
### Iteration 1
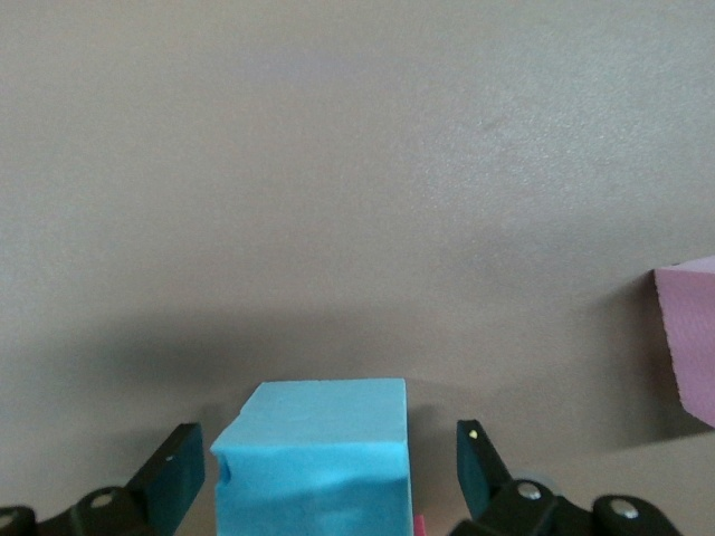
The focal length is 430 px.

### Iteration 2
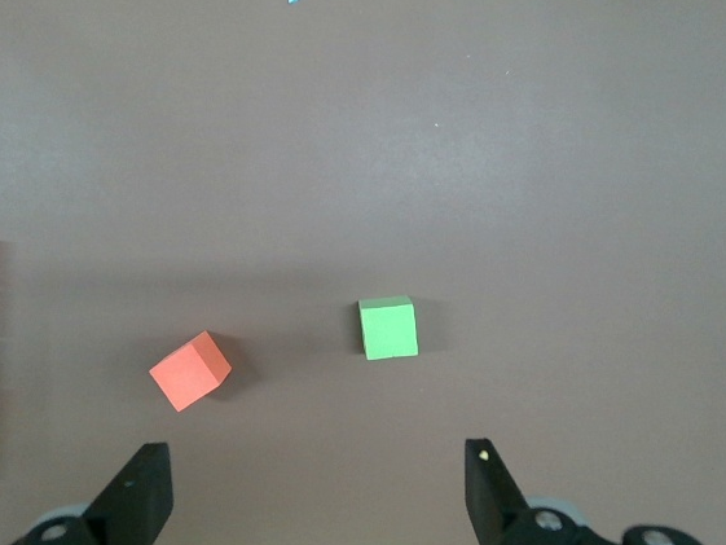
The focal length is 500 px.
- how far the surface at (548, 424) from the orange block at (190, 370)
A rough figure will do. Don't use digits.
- four hundred forty-nine millimetres
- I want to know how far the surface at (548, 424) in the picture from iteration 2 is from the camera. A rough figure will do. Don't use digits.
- six hundred forty-four millimetres
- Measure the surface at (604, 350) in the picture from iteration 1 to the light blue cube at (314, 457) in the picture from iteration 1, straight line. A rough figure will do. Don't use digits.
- one hundred twenty-seven millimetres
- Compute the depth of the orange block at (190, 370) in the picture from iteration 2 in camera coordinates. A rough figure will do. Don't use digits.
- five hundred seventy-four millimetres
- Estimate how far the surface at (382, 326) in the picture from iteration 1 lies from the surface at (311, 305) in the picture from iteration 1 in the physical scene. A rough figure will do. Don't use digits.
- thirty-two millimetres
